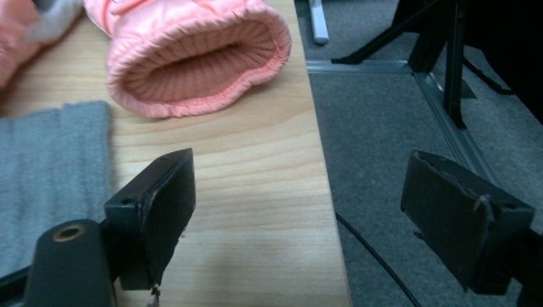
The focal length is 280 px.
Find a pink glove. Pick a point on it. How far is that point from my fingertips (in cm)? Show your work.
Where the fingertips would meet: pixel (292, 174), depth ≈ 11.2 cm
Pink glove: pixel (196, 49), depth ≈ 13.9 cm
Ahead = object depth - fingertip depth = 13.9 - 11.2 = 2.7 cm
Right of the fingertips ≈ -4.6 cm
Down from the fingertips ≈ -6.1 cm
Distance = √(ahead² + right² + down²) = √(2.7² + (-4.6)² + (-6.1)²) = 8.1 cm
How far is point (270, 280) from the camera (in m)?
0.107
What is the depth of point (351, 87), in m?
1.146
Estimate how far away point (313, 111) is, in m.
0.167
